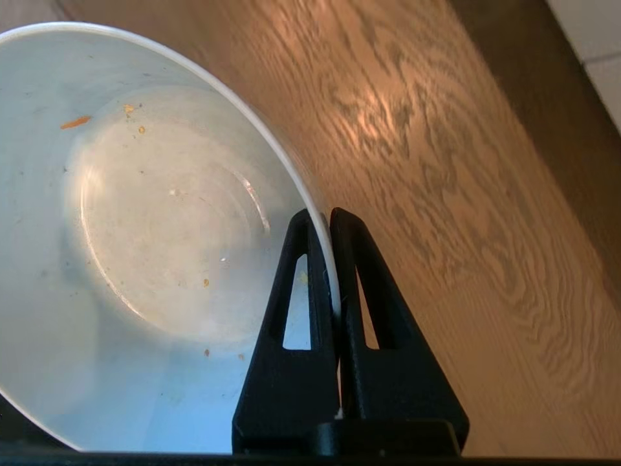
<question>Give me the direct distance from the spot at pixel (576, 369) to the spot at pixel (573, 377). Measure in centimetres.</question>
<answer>Approx. 1.4 centimetres</answer>
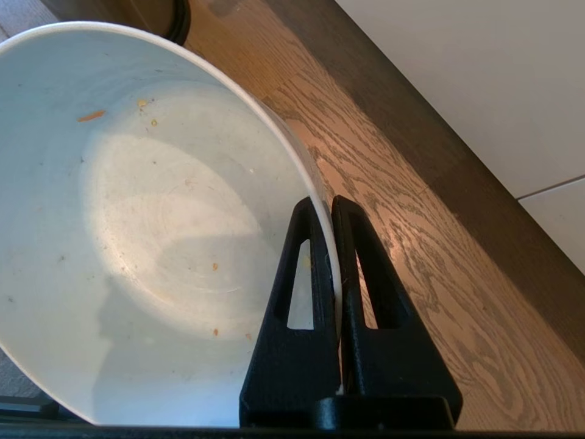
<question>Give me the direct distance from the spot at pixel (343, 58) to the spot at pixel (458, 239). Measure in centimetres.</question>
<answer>Approx. 38.2 centimetres</answer>
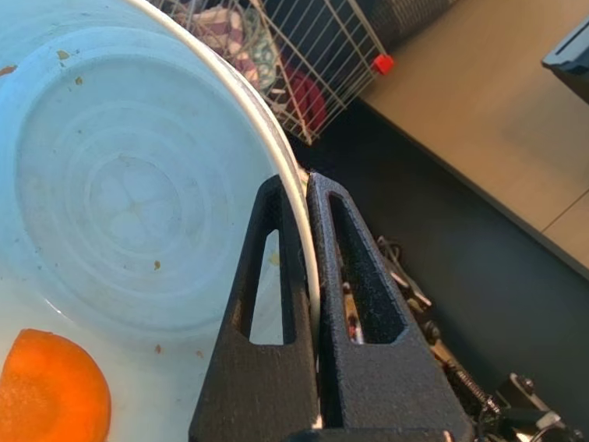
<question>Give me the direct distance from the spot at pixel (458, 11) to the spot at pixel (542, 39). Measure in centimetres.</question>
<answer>Approx. 20.9 centimetres</answer>
